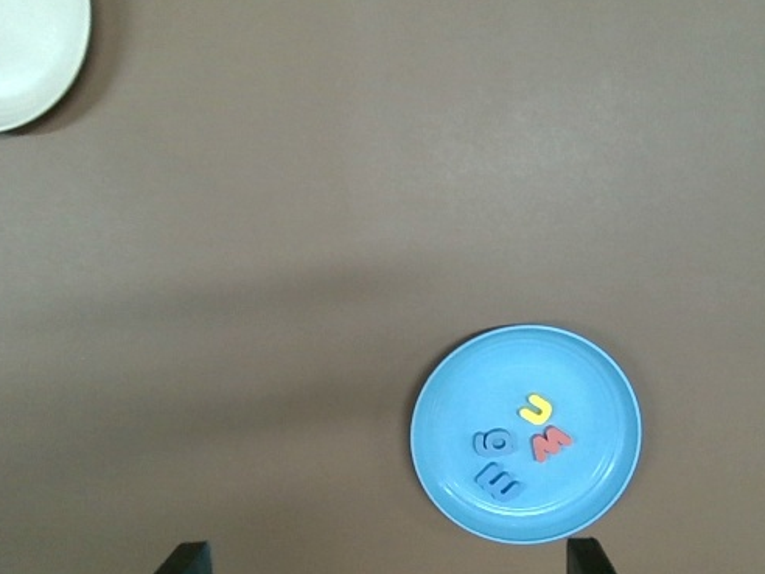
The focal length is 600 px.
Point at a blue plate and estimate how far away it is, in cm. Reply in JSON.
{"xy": [526, 427], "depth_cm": 53.5}
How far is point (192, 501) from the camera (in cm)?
55.4
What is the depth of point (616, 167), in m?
0.496
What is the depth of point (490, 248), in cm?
50.9
